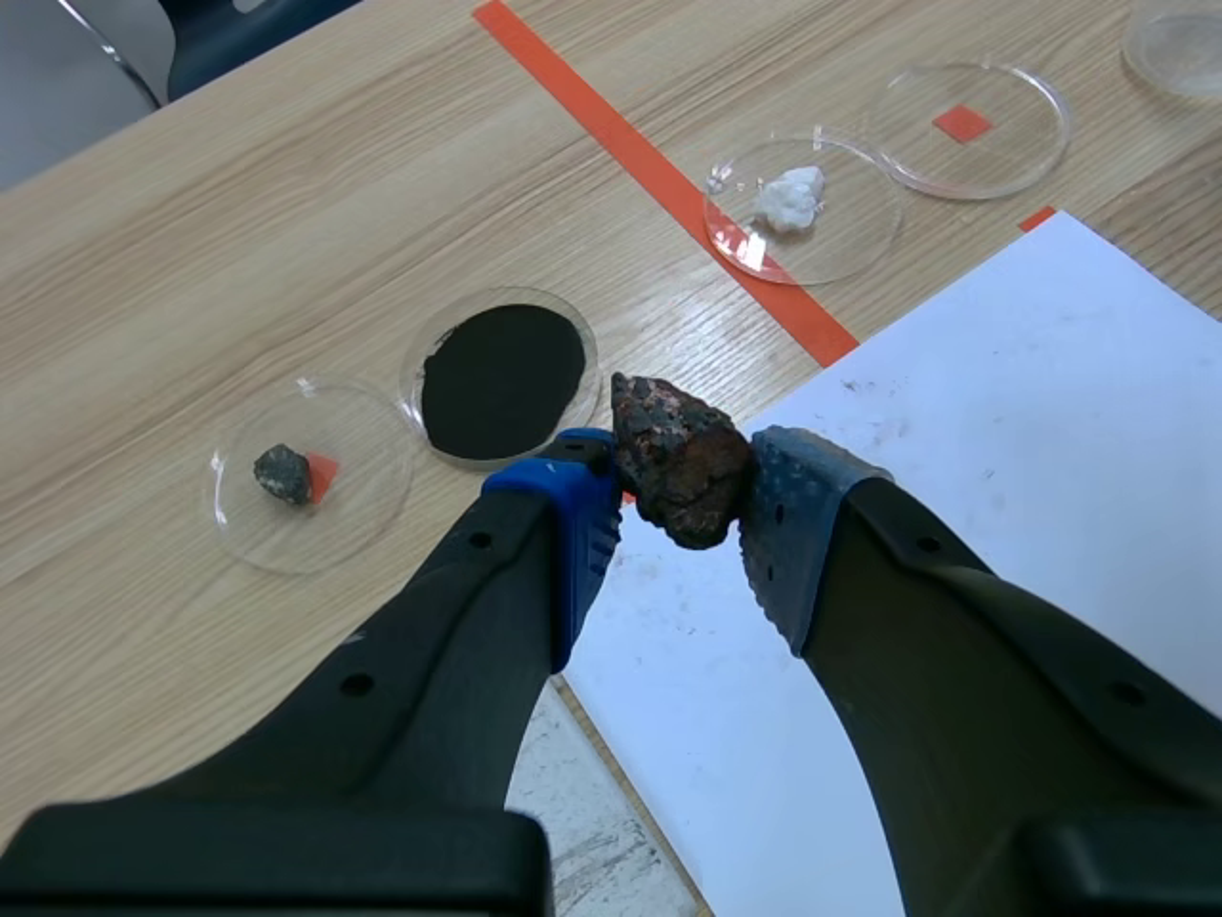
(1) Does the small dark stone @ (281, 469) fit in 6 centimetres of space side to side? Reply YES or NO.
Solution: YES
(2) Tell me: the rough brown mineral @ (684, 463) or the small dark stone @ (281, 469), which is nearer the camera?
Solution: It looks like the rough brown mineral is nearer.
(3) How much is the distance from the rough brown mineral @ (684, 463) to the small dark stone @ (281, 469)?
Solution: About 22.1 centimetres, straight-line.
